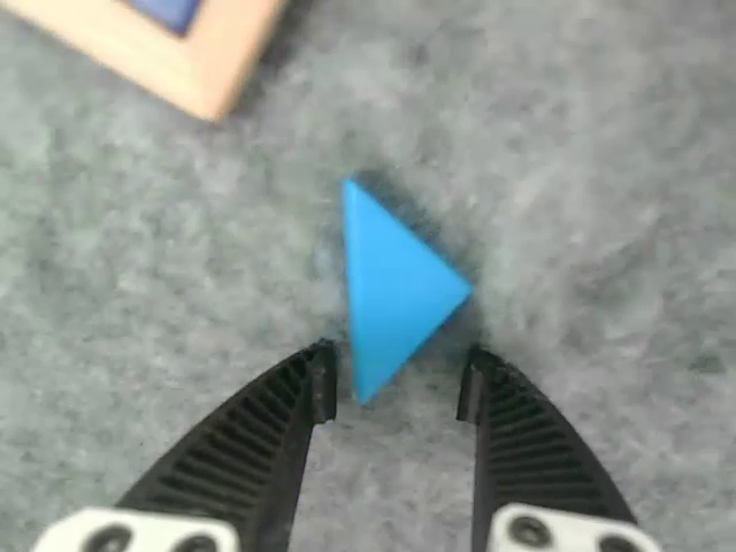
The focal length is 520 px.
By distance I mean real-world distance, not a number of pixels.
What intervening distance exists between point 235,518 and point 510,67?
88mm

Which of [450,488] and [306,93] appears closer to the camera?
[306,93]

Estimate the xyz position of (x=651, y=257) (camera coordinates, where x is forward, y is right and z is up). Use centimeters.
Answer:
(11.0, 5.8, 0.4)

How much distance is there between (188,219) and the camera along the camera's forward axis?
0.10m

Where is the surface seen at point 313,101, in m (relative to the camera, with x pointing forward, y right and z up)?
(0.095, -0.012, 0.032)

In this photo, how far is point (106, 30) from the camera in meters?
0.08

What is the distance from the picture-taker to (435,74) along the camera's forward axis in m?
0.09

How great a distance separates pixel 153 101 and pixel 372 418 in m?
0.08

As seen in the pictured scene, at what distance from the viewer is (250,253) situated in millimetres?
107

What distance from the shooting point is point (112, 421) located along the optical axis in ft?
0.40

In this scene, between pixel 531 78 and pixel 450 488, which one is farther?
pixel 450 488

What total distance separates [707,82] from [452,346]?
71 millimetres

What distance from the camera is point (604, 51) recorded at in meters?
0.09

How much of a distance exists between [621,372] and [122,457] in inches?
4.77

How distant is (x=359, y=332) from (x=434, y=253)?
22 mm

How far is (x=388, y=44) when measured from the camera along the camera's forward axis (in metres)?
0.09

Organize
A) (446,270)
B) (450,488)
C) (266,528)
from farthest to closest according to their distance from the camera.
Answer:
(450,488) → (446,270) → (266,528)

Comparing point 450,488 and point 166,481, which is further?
point 450,488

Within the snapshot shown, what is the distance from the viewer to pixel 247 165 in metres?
0.10

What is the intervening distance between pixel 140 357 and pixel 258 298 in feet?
0.10

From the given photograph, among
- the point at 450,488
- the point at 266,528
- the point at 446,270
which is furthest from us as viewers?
the point at 450,488

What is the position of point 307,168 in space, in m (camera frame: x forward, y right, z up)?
(0.100, -0.014, 0.021)

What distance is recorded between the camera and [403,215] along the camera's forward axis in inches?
4.14
